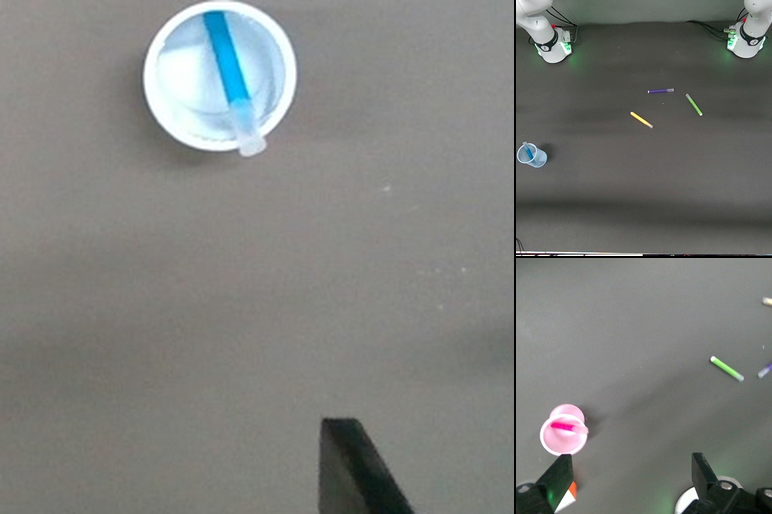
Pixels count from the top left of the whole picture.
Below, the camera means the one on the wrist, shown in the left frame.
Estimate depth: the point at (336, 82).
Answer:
about 56.2 centimetres
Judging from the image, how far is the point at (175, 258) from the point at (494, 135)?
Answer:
about 25.1 centimetres
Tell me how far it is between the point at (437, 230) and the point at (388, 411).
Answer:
about 15.3 centimetres
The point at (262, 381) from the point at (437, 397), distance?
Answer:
about 13.7 centimetres
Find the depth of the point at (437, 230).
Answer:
about 60.4 centimetres
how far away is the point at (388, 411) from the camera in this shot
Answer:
about 65.1 centimetres
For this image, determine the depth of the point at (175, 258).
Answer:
about 59.9 centimetres
